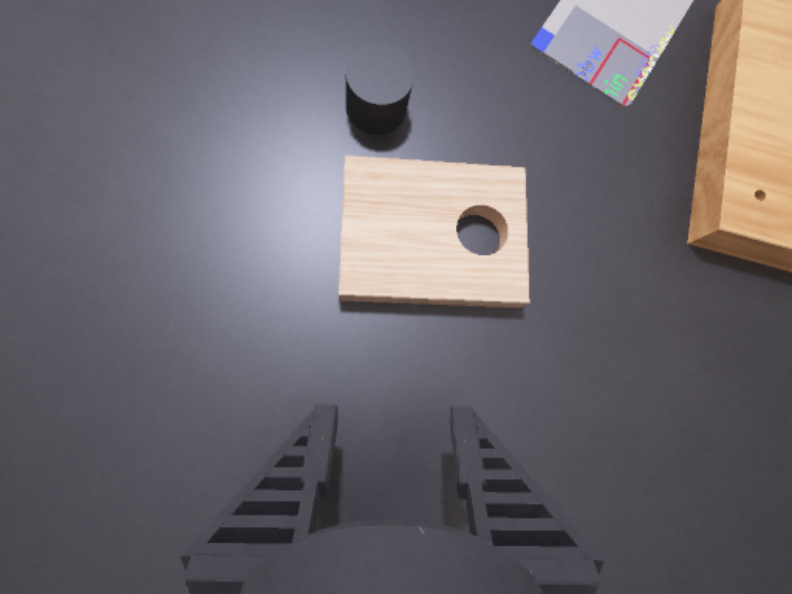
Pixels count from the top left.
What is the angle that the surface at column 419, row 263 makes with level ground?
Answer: About 0°
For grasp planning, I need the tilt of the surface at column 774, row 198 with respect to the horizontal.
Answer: About 0°
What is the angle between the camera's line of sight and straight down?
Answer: About 13°
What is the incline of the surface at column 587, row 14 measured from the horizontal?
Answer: About 0°
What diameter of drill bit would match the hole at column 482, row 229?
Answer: About 21 mm
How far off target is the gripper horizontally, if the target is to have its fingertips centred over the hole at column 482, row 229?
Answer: About 80 mm
